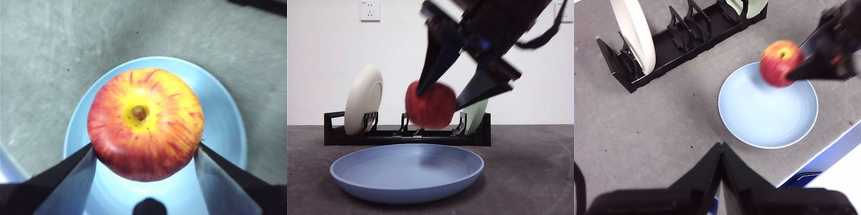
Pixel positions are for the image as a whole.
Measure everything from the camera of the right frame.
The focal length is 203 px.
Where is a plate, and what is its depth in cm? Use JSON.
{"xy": [767, 112], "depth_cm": 42.4}
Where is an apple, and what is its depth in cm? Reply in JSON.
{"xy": [780, 62], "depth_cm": 33.9}
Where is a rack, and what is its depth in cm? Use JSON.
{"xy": [682, 37], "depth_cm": 51.3}
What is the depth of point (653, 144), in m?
0.43
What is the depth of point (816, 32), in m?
0.32
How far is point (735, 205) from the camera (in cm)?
8.0
